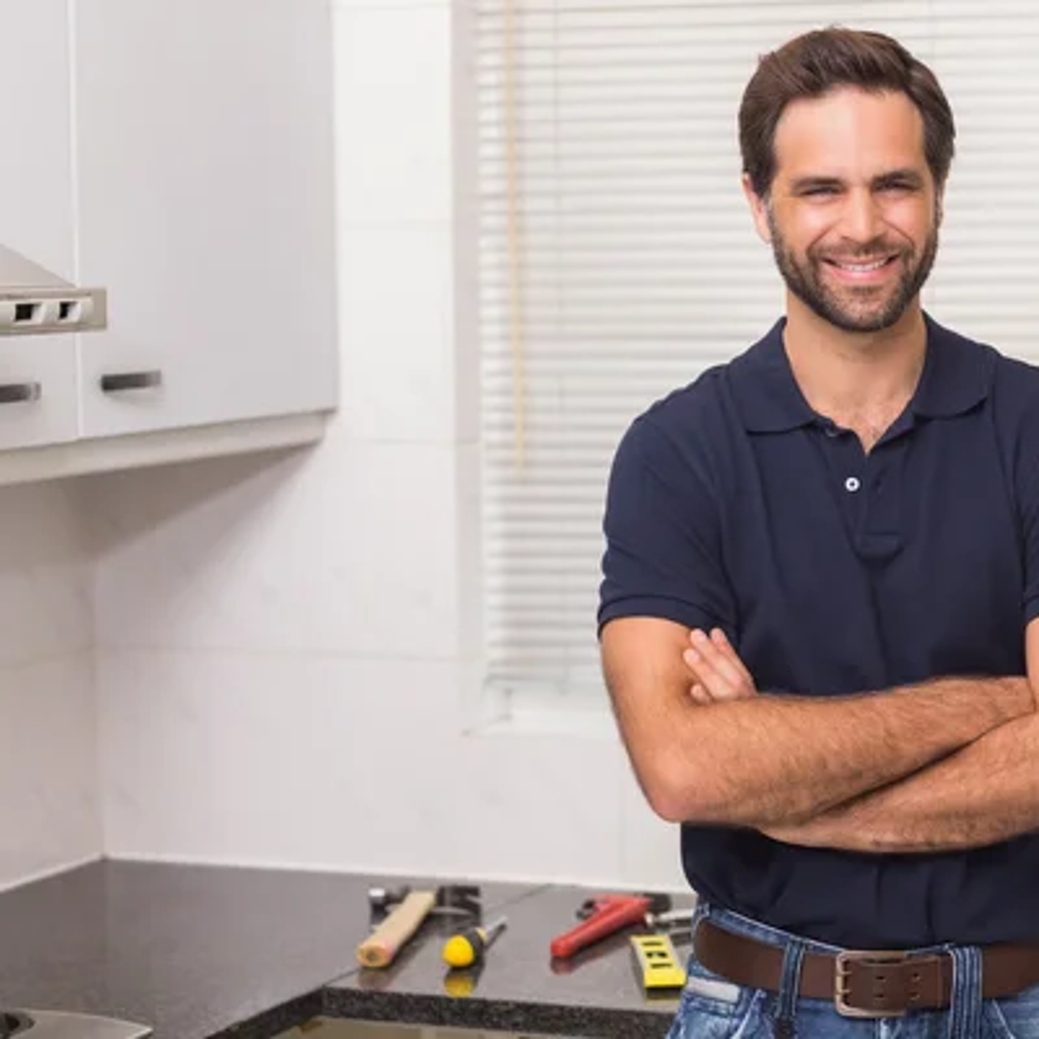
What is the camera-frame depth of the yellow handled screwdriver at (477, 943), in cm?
288.6
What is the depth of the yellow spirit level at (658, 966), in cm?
280.5
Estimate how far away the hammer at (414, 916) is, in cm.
305.1
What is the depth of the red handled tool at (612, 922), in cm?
300.4
